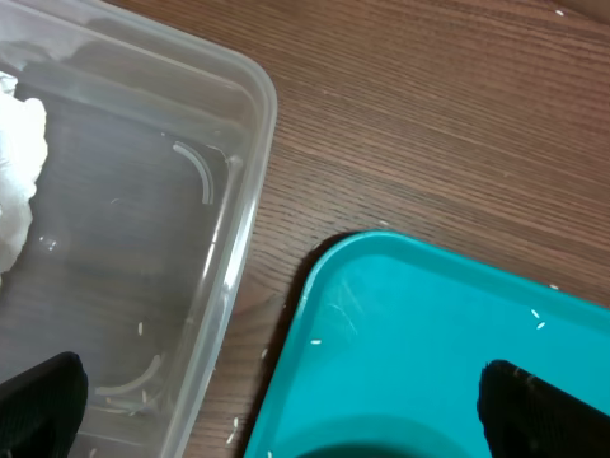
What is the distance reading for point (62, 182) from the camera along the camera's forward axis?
0.748 feet

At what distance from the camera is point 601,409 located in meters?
0.29

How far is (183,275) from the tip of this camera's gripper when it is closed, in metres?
0.16

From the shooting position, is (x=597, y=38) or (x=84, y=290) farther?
(x=597, y=38)

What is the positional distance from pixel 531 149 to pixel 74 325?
1.027ft

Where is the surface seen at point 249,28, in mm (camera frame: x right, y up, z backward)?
(-35, 125, -257)

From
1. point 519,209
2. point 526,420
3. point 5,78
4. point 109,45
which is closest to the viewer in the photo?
point 526,420

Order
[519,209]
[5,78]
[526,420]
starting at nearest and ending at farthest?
[526,420], [5,78], [519,209]

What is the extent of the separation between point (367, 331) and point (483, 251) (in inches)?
3.76

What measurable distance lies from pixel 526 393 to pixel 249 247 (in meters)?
0.18

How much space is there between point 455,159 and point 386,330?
0.12m

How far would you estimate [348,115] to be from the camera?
10.49 inches

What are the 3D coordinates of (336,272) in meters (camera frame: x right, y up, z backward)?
(0.019, -0.027, -0.256)

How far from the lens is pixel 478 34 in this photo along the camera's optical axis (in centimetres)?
28.8

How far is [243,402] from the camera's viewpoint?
0.799 ft

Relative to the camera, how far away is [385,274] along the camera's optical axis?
10.34 inches

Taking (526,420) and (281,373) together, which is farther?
(281,373)

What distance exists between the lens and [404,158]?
272 mm

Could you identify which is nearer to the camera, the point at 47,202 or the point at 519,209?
the point at 47,202

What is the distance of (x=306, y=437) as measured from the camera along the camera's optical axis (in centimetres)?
24.7

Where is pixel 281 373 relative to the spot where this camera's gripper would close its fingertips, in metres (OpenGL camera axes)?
(-0.008, -0.051, -0.146)

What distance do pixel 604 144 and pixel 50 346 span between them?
1.265 ft

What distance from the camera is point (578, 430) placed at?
0.221 feet

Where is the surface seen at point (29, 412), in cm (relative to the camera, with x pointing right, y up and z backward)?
(-5.0, -3.4, -7.2)

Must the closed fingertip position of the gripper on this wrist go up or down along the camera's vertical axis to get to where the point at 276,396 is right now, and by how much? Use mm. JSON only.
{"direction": "down", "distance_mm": 64}

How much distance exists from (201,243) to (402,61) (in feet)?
0.58

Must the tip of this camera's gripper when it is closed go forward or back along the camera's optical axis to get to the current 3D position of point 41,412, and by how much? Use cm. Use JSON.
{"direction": "back", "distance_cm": 1.9}
